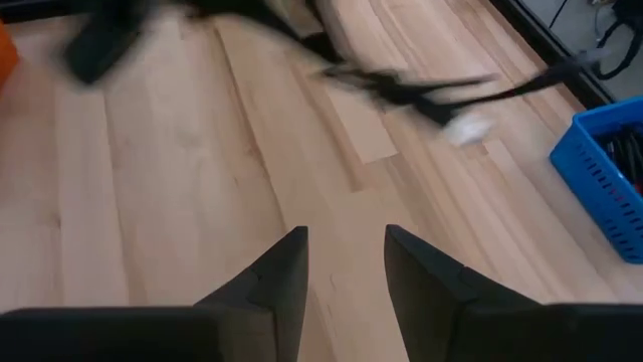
Q: Along the gripper's pointing direction, how far is the fingertip plane from the blue basket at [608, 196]?
[A] 289 mm [B] 177 mm
A: [B]
Q: Which direction and how far sideways to align the fingertips with the blue basket?
[A] 254 mm to the left [B] 254 mm to the right
A: [B]
